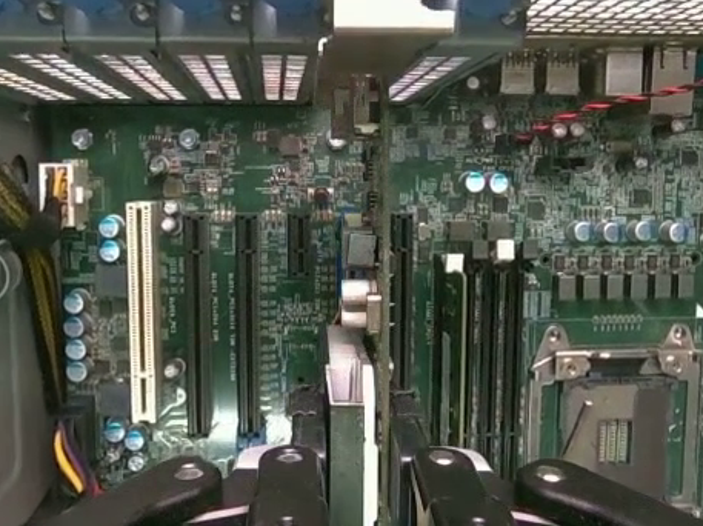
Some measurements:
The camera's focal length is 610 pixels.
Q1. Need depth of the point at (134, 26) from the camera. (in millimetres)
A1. 126 mm from the camera.

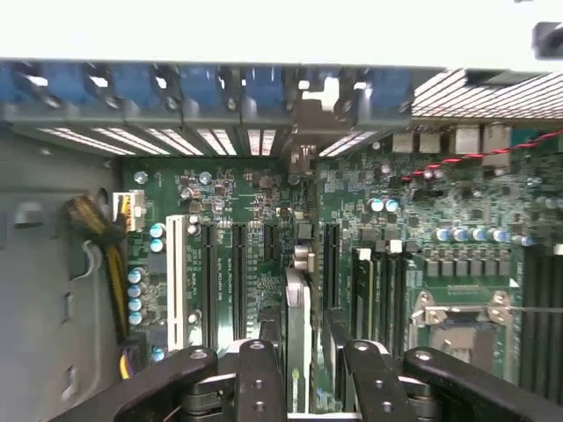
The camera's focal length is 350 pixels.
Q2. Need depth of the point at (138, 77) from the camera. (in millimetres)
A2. 105 mm from the camera.

